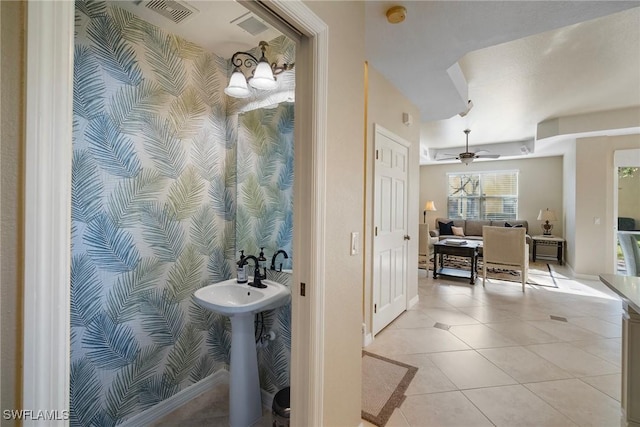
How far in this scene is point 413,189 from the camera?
3693 millimetres

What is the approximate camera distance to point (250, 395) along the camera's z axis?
177 cm

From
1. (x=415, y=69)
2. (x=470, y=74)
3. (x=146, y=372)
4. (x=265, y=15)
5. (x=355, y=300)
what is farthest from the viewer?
(x=470, y=74)

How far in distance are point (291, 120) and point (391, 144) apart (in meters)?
1.55

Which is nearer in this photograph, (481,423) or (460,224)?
(481,423)

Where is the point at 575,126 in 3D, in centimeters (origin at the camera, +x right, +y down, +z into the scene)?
(438, -149, 469)

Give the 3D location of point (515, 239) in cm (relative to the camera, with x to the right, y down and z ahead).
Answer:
(318, 42, 444)

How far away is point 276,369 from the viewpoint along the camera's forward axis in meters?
1.92

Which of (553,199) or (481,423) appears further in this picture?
(553,199)

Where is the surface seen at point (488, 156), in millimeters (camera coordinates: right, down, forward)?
(3671, -1242, 5953)

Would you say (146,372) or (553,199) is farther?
(553,199)

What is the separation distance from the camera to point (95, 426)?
1581 millimetres

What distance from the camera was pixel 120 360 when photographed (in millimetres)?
1692

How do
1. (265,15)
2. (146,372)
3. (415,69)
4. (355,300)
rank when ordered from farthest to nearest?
(415,69), (146,372), (355,300), (265,15)

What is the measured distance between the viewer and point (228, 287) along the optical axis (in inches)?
77.7

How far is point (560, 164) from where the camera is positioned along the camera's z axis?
690 cm

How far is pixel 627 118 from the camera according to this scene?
4.32 m

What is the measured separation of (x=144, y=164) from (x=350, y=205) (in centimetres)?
140

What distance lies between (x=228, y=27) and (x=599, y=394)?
12.3 ft

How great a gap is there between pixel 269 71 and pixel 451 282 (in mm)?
4661

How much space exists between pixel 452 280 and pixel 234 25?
506 cm

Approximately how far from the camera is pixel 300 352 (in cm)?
123

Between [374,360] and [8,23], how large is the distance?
278 centimetres
